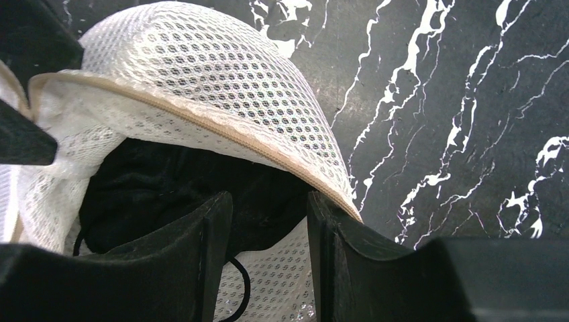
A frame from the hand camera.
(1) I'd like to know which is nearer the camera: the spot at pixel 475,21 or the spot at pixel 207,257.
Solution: The spot at pixel 207,257.
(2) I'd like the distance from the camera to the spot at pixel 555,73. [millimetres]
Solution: ~233 millimetres.
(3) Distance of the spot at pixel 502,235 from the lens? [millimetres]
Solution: ~260 millimetres.
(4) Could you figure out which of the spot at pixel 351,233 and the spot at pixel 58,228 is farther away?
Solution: The spot at pixel 58,228.
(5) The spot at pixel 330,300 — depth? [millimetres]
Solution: ~95 millimetres.
